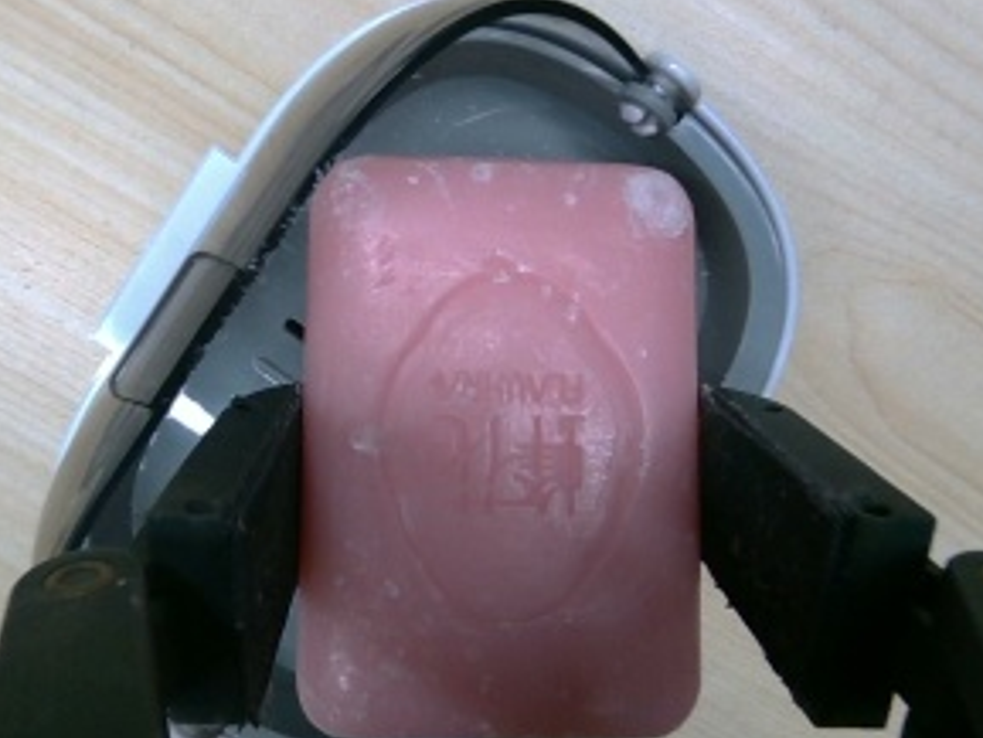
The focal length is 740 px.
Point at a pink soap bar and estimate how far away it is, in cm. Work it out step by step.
Position in the image: (501, 556)
Edge pixels: (496, 161), (496, 736)
Size in pixels = 736 - 161 = 575 px
True size ~ 6.8 cm
Distance = focal length * true size / size in pixels = 740 * 6.8 / 575 = 8.8 cm
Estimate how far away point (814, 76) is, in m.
0.150
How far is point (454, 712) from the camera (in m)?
0.087
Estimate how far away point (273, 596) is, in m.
0.082
